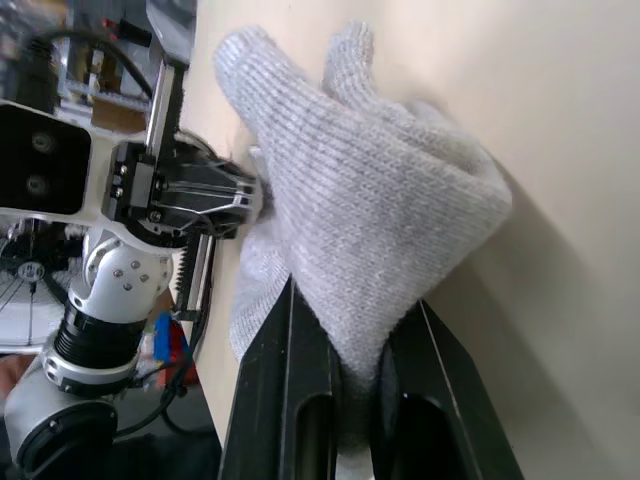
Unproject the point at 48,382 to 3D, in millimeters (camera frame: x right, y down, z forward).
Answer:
(-222, 120, 320)

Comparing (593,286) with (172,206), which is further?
(172,206)

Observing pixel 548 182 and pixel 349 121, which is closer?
pixel 349 121

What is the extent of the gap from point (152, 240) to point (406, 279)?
0.574ft

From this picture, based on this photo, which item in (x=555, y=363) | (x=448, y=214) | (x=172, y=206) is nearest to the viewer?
(x=448, y=214)

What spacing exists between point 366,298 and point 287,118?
0.105ft

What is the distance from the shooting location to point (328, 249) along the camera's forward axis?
0.063 m

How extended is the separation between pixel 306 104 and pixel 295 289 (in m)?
0.032

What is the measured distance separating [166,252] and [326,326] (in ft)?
0.573

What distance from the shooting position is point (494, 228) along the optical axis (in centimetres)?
6.3

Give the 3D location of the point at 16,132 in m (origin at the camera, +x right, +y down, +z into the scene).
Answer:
(-0.128, -0.043, 0.165)

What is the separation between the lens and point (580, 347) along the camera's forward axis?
76 mm

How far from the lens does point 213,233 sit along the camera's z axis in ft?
0.520

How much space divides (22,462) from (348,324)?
1.232 feet

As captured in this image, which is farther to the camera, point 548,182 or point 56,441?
point 56,441

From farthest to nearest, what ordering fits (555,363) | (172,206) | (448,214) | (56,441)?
(56,441) → (172,206) → (555,363) → (448,214)

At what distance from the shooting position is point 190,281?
0.641ft

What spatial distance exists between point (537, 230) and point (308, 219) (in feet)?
0.179

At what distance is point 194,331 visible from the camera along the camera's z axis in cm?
34.3

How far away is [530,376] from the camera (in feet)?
0.273

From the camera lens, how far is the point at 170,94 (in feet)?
0.598

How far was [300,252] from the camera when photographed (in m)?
0.067

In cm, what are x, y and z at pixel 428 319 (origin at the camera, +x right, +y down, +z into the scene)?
(1.8, 1.4, 6.6)
